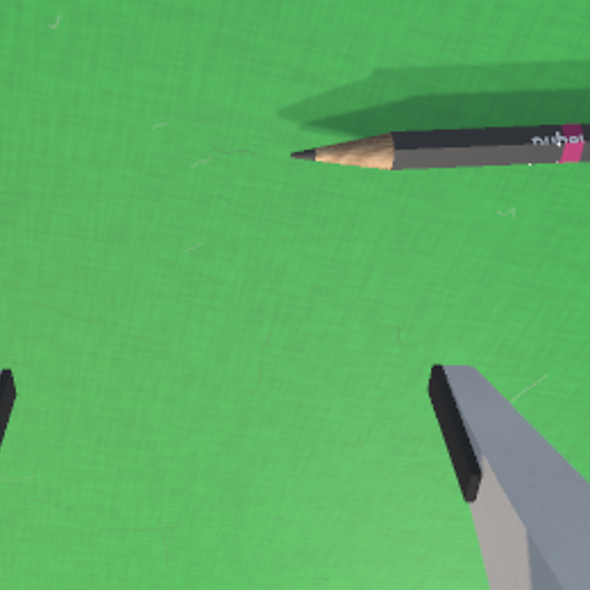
How far from the camera would you say the surface at (x=418, y=568) is? (Unit: inches)
13.0 inches
Depth of the surface at (x=225, y=191) from the viewer? (Unit: inches)
8.3 inches
Can you tell me whether the surface at (x=423, y=23) or the surface at (x=391, y=402) is closer to the camera?
The surface at (x=423, y=23)
